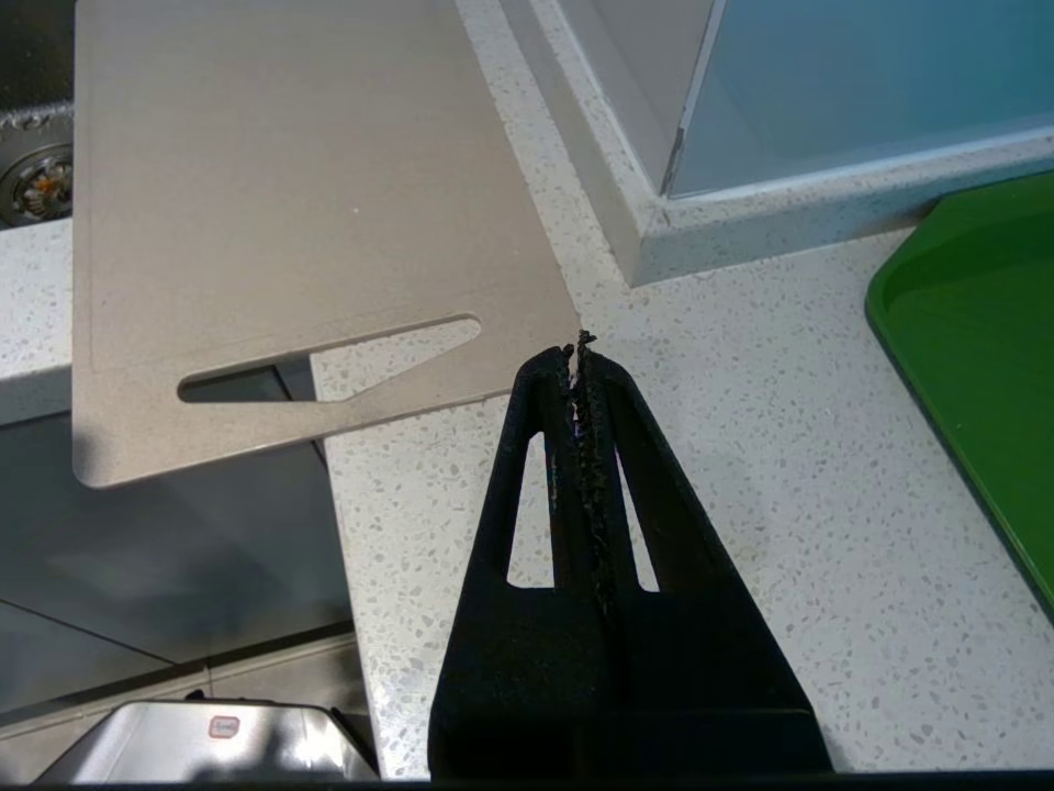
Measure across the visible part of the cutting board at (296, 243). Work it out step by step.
True size ≈ 26.2 cm
Edges: (74, 243), (548, 243)
Size in the image = 548 - 74 = 474 px
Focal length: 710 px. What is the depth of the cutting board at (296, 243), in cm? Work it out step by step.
Distance from the camera = focal length × true size / size in the image = 710 × 26.2 / 474 = 39.2 cm
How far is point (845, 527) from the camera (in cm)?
31.8
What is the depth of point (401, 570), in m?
0.309
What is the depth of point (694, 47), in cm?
27.7
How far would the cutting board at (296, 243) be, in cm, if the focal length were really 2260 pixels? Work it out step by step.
Distance from the camera = focal length × true size / size in the image = 2260 × 26.2 / 474 = 124.9 cm
